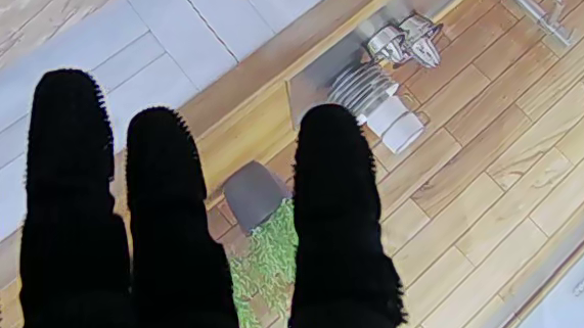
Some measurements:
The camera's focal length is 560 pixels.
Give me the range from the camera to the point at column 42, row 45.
Around 44.5 cm.

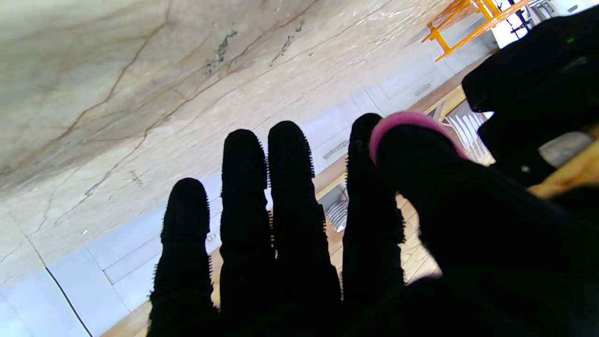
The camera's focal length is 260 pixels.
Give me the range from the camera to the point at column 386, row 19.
Around 24.6 cm.

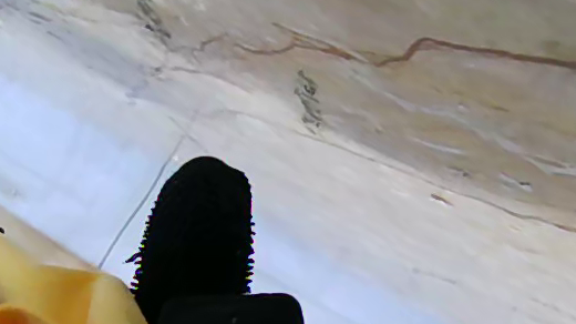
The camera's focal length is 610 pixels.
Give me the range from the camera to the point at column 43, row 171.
Around 64.6 cm.

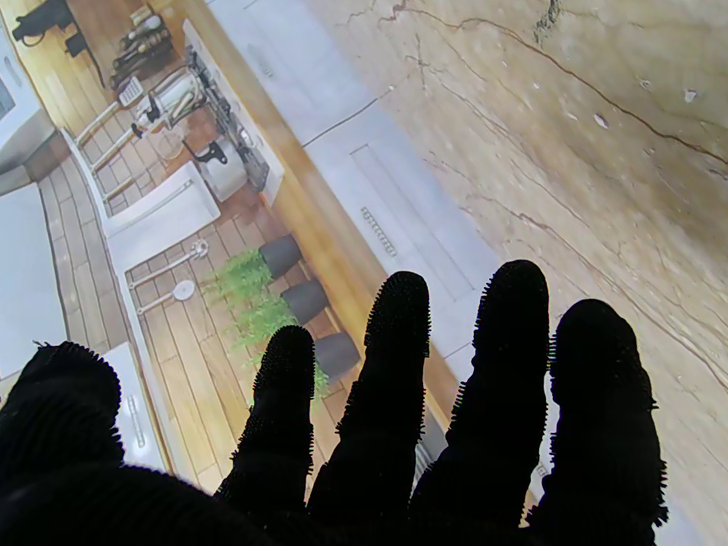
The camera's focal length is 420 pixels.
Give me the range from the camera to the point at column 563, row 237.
Around 27.7 cm.

